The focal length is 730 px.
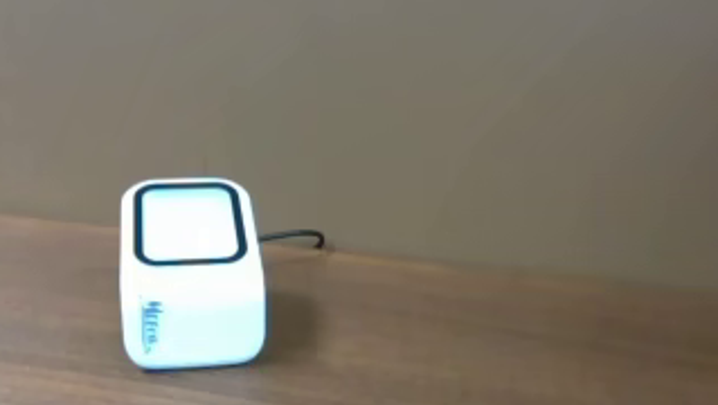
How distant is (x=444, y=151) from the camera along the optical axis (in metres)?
0.600

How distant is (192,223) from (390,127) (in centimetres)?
19.5

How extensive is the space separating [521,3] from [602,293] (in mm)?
232

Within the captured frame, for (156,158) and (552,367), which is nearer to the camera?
(552,367)

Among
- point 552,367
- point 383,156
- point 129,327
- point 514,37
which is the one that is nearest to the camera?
point 129,327

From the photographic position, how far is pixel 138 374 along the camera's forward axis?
0.442 meters

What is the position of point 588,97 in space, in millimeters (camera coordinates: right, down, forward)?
(171, -77, 570)

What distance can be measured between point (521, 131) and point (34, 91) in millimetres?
414

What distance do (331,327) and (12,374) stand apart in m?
0.213

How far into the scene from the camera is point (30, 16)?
1.999ft

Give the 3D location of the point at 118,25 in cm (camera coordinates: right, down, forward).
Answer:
(-19.8, -14.4, 60.2)

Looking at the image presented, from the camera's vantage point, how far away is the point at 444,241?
62.7 centimetres

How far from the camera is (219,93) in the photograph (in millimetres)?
610

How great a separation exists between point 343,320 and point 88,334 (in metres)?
0.178

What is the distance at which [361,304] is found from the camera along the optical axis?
549mm

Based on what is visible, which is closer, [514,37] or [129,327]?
[129,327]

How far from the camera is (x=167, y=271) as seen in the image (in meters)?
0.442

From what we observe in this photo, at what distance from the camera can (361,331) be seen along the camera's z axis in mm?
512

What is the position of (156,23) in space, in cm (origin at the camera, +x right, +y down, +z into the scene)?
(-16.4, -14.4, 59.7)

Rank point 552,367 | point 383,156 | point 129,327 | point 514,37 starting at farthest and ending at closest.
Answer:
point 383,156 → point 514,37 → point 552,367 → point 129,327

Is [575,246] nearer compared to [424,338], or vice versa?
[424,338]

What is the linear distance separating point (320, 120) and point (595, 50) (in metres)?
0.214

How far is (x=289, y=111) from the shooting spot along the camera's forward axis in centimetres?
60.7
